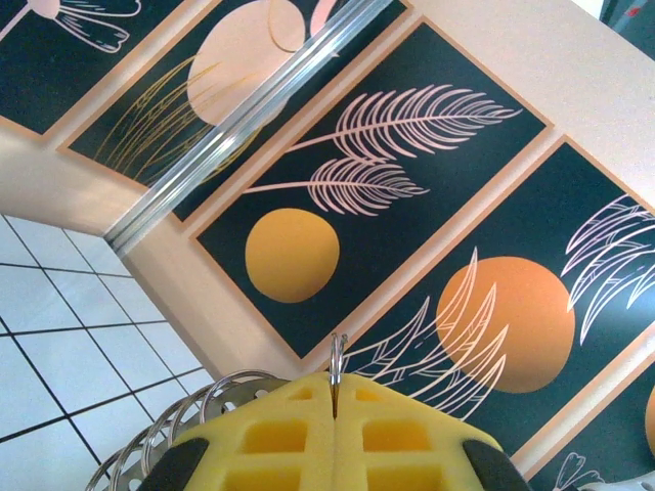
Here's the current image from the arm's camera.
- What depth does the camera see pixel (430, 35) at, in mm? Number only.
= 772
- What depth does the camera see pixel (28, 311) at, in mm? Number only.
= 431
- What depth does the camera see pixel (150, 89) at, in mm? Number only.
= 589
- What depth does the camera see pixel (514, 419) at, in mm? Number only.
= 669
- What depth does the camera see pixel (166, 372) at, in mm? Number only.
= 561
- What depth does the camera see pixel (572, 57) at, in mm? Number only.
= 729
